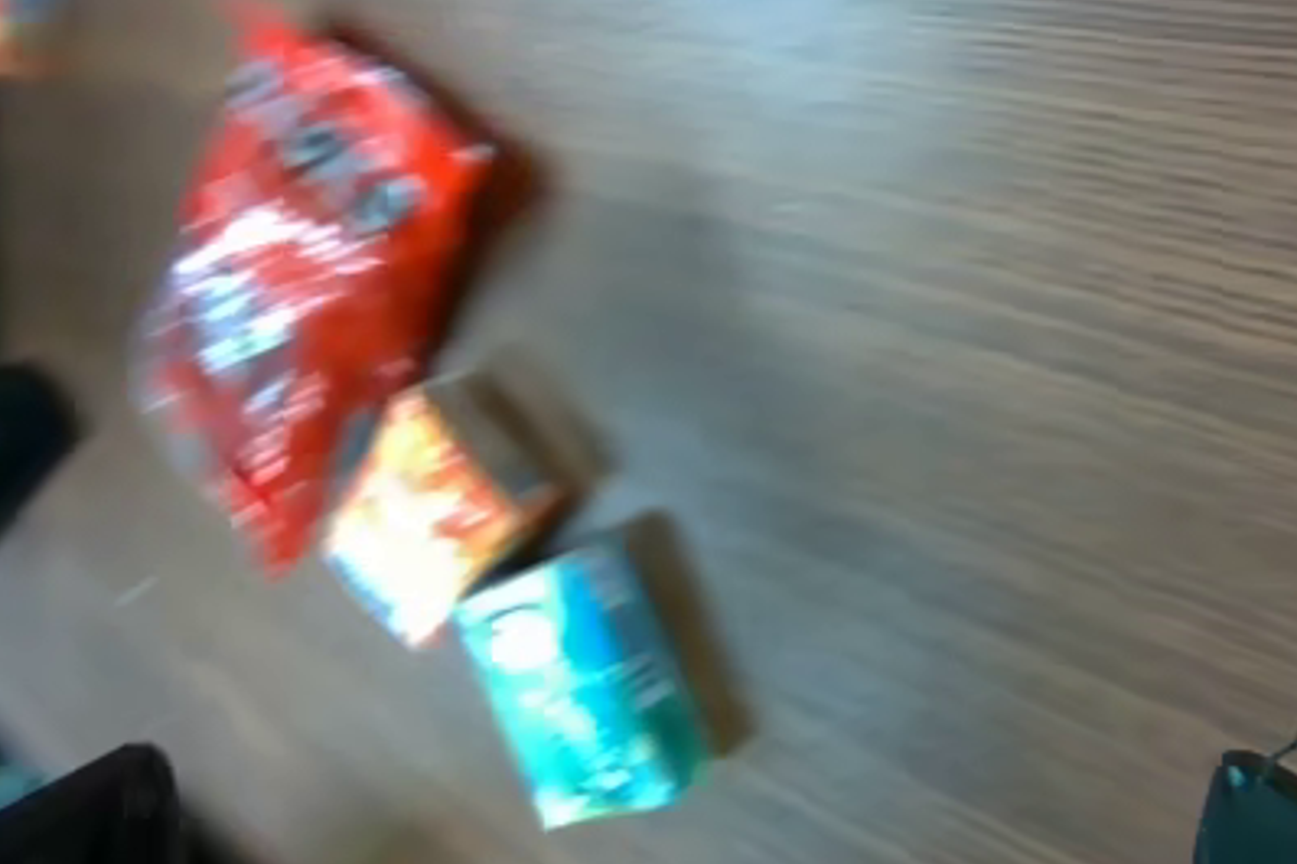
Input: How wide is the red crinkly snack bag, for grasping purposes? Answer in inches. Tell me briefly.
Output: I'd say 3.2 inches.
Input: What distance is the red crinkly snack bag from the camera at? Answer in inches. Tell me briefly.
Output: The camera is 12.3 inches from the red crinkly snack bag.
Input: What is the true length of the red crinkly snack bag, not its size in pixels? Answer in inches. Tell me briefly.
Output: It's about 6.0 inches long.
